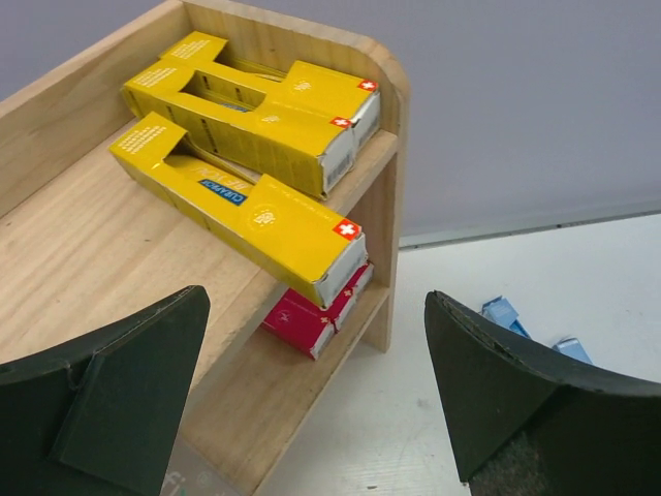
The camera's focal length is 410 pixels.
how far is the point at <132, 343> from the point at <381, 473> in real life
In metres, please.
0.528
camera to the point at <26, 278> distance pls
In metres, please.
0.230
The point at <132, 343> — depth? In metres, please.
0.096
